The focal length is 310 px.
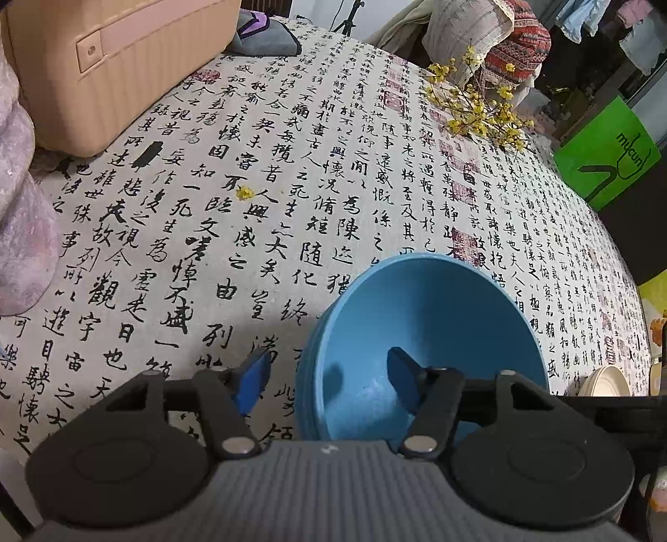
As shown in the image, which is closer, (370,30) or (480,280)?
(480,280)

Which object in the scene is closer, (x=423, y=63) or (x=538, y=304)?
(x=538, y=304)

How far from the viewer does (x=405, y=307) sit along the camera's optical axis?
7.43 inches

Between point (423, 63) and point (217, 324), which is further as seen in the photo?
point (423, 63)

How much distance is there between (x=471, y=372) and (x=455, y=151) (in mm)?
360

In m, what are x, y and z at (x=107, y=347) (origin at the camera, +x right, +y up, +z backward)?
(-0.165, -0.052, -0.183)

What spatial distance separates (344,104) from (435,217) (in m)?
0.201

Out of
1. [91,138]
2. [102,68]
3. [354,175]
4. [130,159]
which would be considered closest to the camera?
[102,68]

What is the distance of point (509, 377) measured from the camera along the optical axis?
3.43 inches

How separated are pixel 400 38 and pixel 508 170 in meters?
0.847

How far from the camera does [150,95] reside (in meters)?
0.253

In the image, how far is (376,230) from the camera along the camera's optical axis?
0.991ft

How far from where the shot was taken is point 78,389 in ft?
0.530

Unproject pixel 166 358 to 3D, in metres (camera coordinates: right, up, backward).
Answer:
(-0.118, -0.058, -0.196)

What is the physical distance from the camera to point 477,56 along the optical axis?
0.704m

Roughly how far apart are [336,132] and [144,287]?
274mm

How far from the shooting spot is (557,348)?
0.330 m

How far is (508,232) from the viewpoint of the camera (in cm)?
38.4

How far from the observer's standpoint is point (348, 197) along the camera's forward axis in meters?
0.310

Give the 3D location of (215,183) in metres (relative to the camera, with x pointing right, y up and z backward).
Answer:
(-0.107, 0.087, -0.267)

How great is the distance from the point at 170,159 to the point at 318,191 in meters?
0.154

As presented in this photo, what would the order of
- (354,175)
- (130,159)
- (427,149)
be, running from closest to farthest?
(130,159) → (354,175) → (427,149)

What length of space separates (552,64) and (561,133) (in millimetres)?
894
